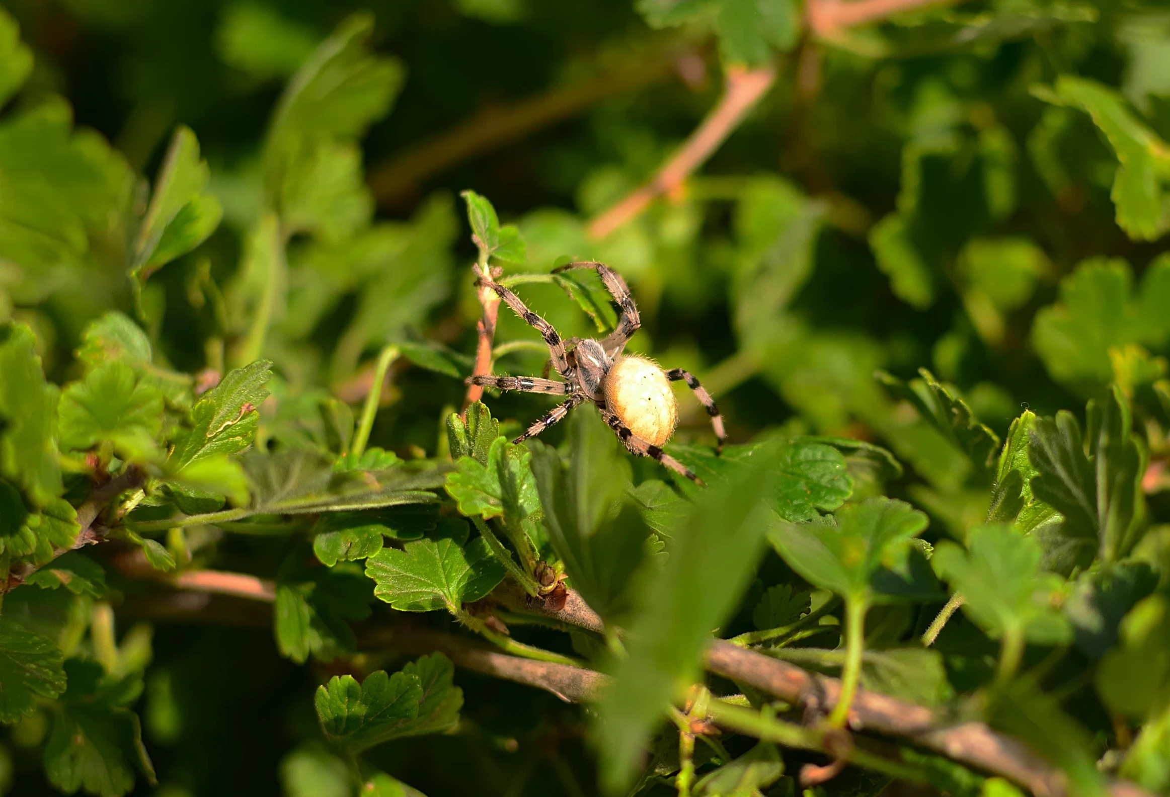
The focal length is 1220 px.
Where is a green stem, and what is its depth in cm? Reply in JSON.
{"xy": [268, 288], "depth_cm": 17.4}
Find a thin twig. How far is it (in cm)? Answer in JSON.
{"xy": [509, 124], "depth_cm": 22.1}
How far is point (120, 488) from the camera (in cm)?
12.5
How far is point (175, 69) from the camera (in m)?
0.229
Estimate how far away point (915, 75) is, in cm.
20.4
